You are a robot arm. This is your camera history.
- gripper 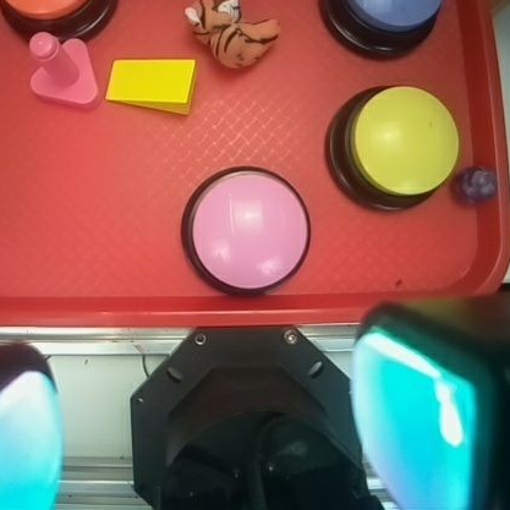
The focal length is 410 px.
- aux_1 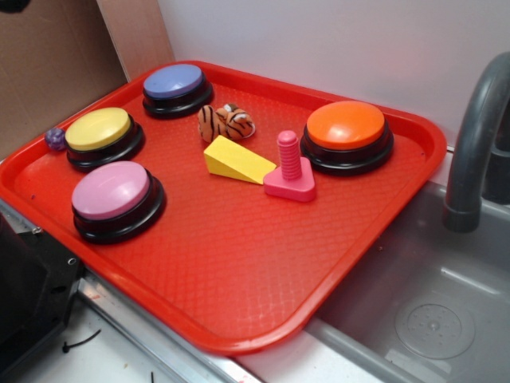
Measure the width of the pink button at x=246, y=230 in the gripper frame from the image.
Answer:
Around 8.0 cm, I'd say.
